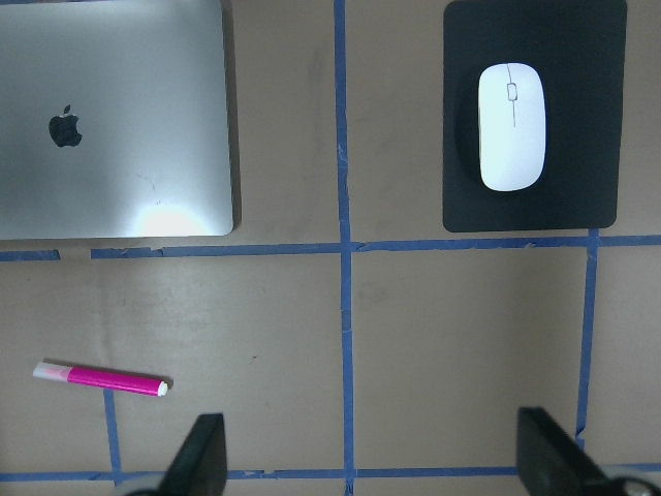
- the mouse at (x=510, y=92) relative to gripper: right by 5.6 inches / up by 6.5 inches / forward by 11.0 inches
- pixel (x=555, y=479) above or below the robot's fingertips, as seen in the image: below
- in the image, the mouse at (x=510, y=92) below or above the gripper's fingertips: above
